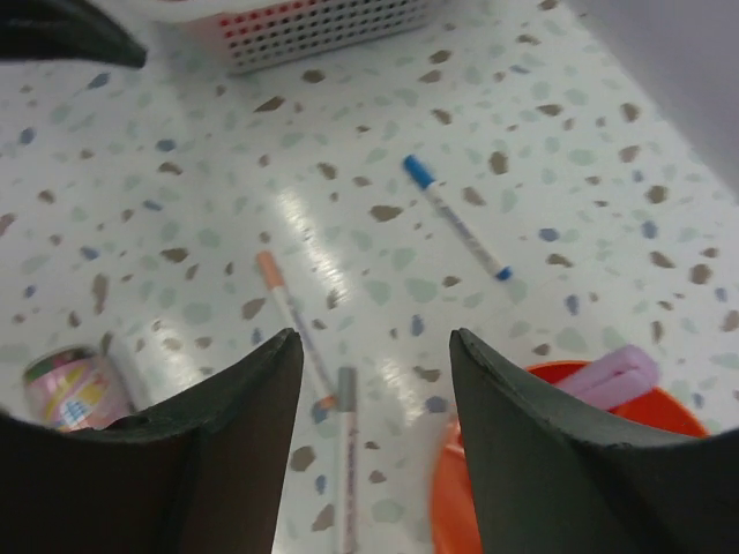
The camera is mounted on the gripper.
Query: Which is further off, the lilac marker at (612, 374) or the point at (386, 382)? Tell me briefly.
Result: My answer is the point at (386, 382).
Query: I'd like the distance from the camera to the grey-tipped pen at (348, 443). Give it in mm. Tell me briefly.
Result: 310 millimeters or so.
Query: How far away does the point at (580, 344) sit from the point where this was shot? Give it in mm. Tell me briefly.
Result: Depth: 331 millimeters.
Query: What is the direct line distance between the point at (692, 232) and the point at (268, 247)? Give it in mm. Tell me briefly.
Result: Roughly 333 millimeters in a straight line.
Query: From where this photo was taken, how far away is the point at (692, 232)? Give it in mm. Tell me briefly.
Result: I'd say 356 millimeters.
